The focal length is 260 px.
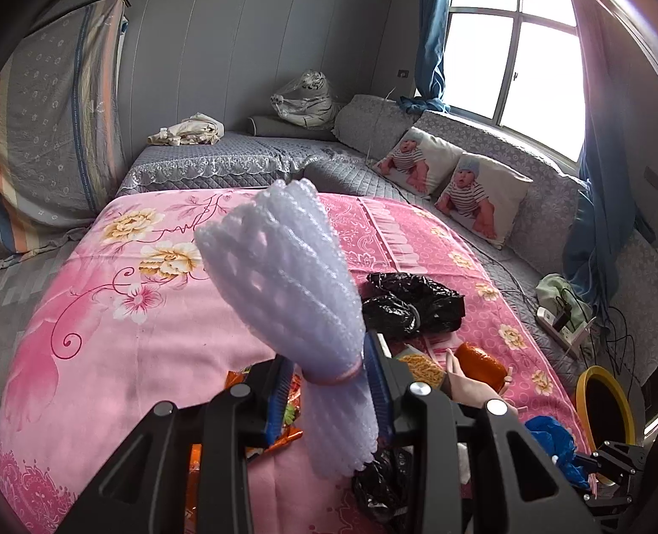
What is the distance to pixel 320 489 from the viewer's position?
0.437ft

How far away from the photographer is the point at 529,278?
2.595 ft

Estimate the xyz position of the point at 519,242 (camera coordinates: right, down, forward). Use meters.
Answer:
(0.878, -0.124, 0.962)

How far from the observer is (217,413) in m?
0.061

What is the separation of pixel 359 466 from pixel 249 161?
4.370 feet

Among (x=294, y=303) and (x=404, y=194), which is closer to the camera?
(x=294, y=303)

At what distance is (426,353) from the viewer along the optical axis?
0.261 m

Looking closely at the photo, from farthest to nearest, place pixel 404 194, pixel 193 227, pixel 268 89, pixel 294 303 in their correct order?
pixel 268 89 > pixel 404 194 > pixel 193 227 > pixel 294 303

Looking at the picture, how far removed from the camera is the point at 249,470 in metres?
0.135

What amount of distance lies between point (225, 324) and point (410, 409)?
21.3 cm

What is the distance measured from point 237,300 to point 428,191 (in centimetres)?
129.4

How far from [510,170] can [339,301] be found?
4.029ft

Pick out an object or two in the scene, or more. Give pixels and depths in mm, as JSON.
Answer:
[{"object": "pink floral bedspread", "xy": [117, 349], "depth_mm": 180}, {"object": "bagged tiger plush", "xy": [305, 100], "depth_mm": 1779}]

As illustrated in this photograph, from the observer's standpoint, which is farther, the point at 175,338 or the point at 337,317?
the point at 175,338

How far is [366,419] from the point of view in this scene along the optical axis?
0.103 m

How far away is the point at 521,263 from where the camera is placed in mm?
885

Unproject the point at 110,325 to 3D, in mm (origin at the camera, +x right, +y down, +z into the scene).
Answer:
(-229, 59, 196)

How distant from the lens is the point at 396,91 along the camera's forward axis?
186.4 centimetres
